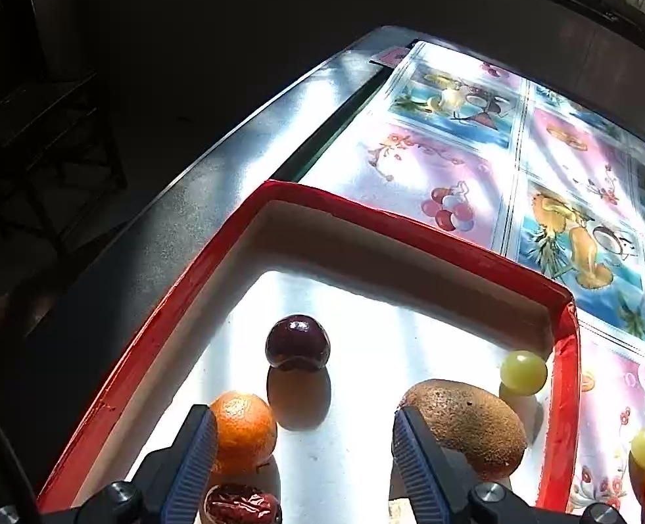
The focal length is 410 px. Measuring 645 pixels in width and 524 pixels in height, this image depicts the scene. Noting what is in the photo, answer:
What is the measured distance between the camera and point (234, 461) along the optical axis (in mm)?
140

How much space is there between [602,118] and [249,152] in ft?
1.495

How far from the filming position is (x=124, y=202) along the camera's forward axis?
4.319ft

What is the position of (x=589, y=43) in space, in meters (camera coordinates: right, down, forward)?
(0.772, -0.662, 0.863)

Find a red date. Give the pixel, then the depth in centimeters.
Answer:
[242,510], 13.2 centimeters

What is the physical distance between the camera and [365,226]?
24.0cm

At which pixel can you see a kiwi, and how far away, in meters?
(465, 428), 0.141 meters

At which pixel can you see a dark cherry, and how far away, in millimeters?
(297, 342), 182 millimeters

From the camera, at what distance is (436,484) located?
0.078m

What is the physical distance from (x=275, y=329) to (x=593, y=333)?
210 mm

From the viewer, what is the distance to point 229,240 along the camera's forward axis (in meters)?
0.224

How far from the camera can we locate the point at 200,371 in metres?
0.189

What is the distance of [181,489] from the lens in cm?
7.6

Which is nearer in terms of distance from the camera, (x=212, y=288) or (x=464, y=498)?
(x=464, y=498)

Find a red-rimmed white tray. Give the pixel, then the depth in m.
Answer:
(415, 236), 0.232 m

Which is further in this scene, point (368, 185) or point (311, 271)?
point (368, 185)

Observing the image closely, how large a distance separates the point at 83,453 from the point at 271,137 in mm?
265

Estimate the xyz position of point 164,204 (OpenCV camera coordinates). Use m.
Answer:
(-0.108, -0.042, 0.262)

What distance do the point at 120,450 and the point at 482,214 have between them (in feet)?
0.919

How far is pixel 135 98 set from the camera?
5.341 feet

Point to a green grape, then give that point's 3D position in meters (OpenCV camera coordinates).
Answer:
[522, 372], at (0.103, 0.053, 0.183)

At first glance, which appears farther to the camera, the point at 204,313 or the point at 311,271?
the point at 311,271
